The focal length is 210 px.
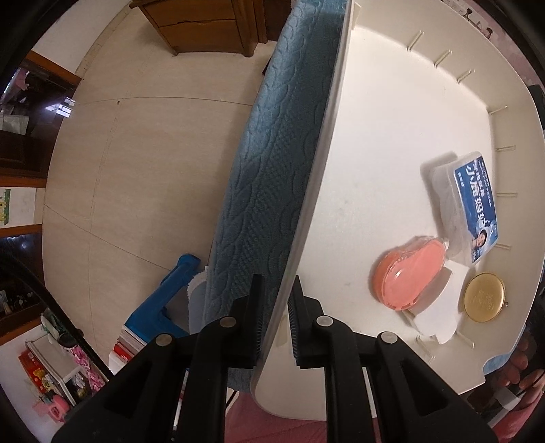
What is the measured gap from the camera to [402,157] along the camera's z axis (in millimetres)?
144

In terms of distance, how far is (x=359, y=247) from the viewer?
5.88 inches

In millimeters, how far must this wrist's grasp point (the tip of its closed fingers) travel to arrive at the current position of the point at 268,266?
29

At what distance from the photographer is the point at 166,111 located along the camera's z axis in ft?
2.859

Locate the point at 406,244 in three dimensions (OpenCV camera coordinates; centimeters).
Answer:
(10.5, 1.3, 14.1)

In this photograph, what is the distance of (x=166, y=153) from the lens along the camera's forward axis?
88.7 centimetres

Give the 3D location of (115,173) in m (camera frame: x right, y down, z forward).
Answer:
(-0.886, -0.305, 0.893)

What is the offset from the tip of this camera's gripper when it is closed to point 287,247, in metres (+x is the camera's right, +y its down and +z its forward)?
(0.010, -0.020, 0.025)

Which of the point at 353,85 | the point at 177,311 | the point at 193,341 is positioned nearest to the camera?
the point at 193,341

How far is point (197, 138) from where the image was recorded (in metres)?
0.880

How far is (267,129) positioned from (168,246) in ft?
3.044

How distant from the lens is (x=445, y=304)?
0.142m

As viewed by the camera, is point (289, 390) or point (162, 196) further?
point (162, 196)

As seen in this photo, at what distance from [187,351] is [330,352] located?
0.177ft

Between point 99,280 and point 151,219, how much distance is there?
0.623 m

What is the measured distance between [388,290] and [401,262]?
24 millimetres

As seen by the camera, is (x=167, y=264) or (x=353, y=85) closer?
(x=353, y=85)

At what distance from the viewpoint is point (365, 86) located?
13.9 cm

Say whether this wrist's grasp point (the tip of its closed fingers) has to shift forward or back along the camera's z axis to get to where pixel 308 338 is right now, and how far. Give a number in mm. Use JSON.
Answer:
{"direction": "back", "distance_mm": 57}

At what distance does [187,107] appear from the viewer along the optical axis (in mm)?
870

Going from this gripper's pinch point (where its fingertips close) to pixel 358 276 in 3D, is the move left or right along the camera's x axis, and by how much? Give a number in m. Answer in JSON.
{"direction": "right", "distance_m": 0.066}

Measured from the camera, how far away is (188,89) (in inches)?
33.95

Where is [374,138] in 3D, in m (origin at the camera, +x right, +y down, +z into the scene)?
(0.082, -0.073, 0.144)

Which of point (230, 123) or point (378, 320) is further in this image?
point (230, 123)

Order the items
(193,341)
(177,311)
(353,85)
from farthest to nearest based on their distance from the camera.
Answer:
(177,311) → (353,85) → (193,341)

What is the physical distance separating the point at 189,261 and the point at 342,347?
90.8 centimetres

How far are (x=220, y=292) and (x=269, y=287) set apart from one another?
4.3 centimetres
